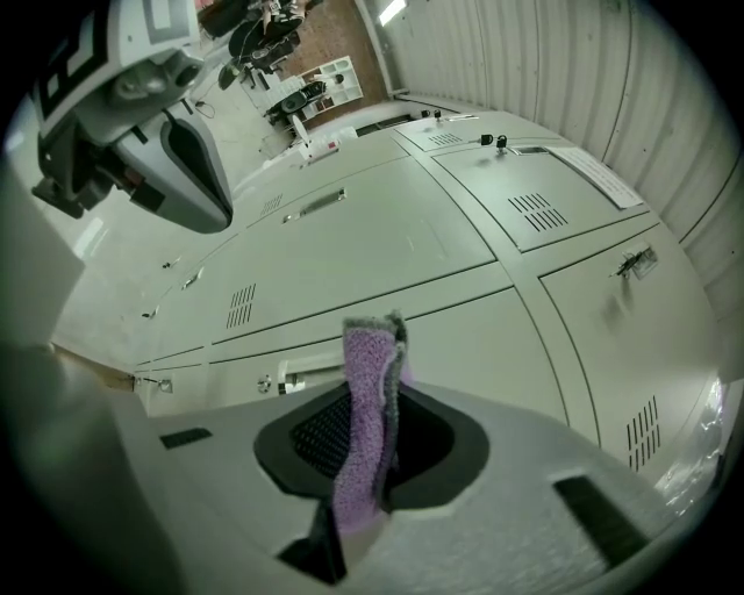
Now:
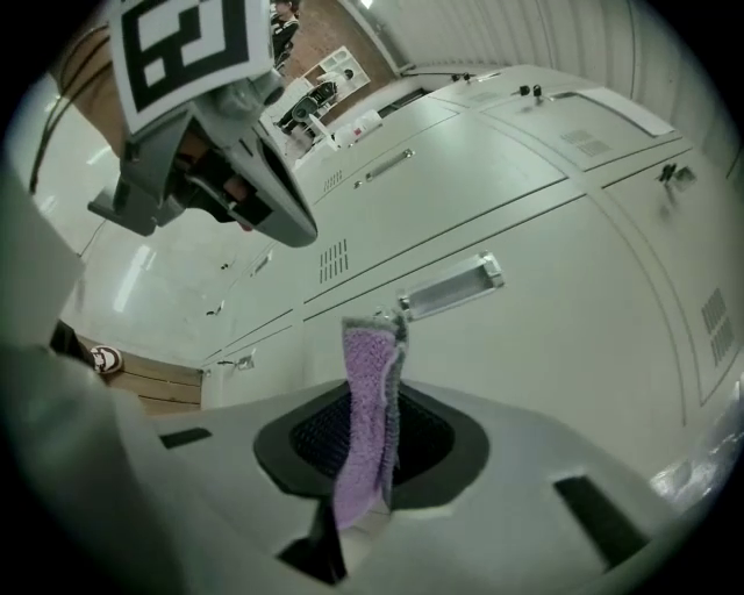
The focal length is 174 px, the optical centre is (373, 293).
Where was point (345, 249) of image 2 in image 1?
[252, 297]
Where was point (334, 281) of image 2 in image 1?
[237, 331]
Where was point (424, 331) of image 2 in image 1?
hidden
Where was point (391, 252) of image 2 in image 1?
[286, 317]
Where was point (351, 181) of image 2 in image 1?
[284, 213]
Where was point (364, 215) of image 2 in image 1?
[279, 261]
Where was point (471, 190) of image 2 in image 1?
[381, 259]
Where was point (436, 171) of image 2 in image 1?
[357, 225]
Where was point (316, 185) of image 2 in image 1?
[259, 203]
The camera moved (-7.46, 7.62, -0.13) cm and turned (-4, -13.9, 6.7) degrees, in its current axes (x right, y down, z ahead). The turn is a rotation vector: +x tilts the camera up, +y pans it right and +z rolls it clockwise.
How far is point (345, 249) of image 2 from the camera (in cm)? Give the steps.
Same point in image 1: (252, 297)
Lens distortion: too large to triangulate
Depth by eye ~ 27.5 cm
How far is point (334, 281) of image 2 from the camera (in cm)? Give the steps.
Same point in image 1: (237, 331)
Lens distortion: too large to triangulate
Depth by eye ~ 26.1 cm
